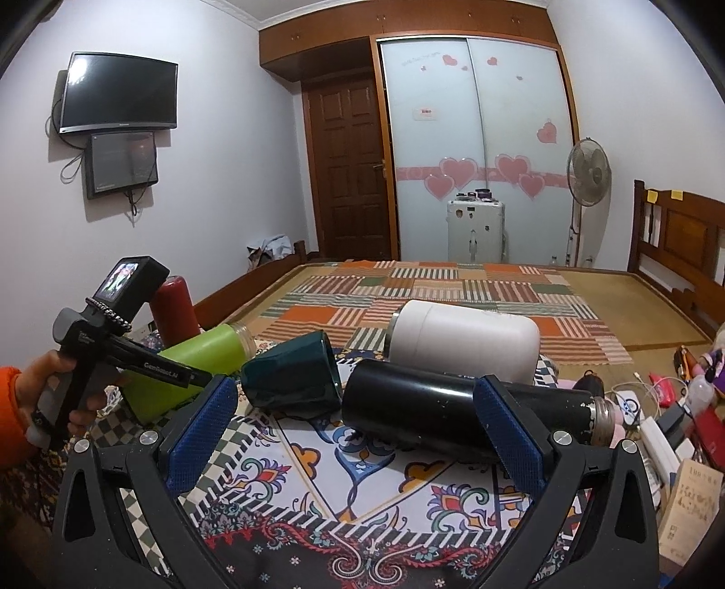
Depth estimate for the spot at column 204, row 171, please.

~144.6 centimetres.

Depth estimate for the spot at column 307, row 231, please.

~295.3 centimetres.

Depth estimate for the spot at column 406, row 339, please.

~24.2 centimetres.

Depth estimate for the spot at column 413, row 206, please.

~202.2 centimetres.

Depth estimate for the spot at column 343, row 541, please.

~12.9 centimetres.

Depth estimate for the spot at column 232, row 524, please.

~13.6 centimetres.

